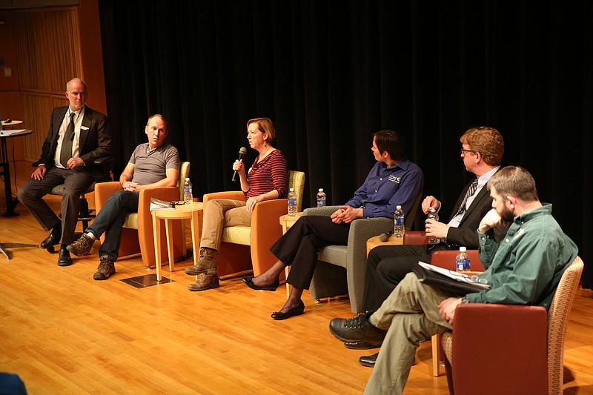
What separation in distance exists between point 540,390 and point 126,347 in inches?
89.7

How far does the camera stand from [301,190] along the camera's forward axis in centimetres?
537

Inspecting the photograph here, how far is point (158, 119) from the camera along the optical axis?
6.06m

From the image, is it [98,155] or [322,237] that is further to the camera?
[98,155]

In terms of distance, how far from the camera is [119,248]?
6.31 m

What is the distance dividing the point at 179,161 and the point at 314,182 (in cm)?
115

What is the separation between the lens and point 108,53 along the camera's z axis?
926 cm

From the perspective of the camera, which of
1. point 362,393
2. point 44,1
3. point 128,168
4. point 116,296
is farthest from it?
point 44,1

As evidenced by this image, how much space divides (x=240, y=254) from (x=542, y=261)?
10.3 feet

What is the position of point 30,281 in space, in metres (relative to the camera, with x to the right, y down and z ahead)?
(-2.00, 0.63, 5.71)

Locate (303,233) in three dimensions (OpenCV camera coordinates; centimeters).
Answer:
(4, 22, 466)

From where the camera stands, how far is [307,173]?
6.64 meters

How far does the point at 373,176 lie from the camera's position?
4.81 meters

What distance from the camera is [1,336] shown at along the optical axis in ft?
14.7

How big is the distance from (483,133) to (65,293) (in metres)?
3.12

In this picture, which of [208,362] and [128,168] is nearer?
[208,362]

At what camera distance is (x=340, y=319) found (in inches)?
146

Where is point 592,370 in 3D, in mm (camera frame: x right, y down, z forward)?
(1403, 822, 3602)

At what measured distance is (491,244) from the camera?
3.35 metres

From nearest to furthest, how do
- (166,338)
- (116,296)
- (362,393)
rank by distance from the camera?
1. (362,393)
2. (166,338)
3. (116,296)

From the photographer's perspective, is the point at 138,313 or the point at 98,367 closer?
the point at 98,367

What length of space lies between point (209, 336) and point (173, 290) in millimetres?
1093

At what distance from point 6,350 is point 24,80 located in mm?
8061
